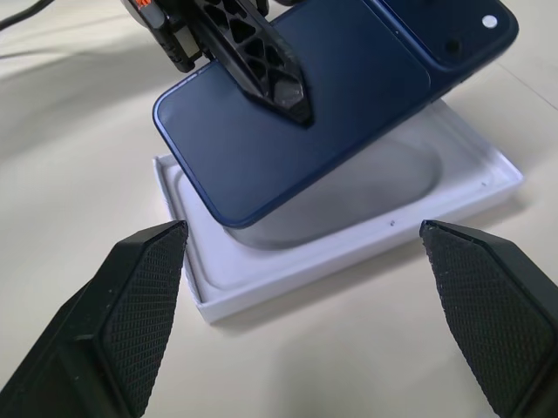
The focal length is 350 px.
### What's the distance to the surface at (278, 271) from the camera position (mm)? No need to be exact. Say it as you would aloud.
one hundred sixty-one millimetres

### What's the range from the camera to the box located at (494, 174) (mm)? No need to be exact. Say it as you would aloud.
one hundred ninety-one millimetres

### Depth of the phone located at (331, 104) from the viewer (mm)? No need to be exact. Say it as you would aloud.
one hundred forty-two millimetres

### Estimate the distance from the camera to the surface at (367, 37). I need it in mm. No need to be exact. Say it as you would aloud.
one hundred forty-eight millimetres

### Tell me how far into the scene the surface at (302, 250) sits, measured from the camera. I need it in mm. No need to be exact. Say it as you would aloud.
one hundred sixty-seven millimetres

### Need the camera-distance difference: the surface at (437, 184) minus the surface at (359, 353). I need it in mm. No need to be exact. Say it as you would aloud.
forty-six millimetres

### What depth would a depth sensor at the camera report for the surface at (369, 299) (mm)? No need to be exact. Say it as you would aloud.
one hundred fifty-five millimetres

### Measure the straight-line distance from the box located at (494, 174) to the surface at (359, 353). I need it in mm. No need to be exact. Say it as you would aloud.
one hundred twenty-eight millimetres

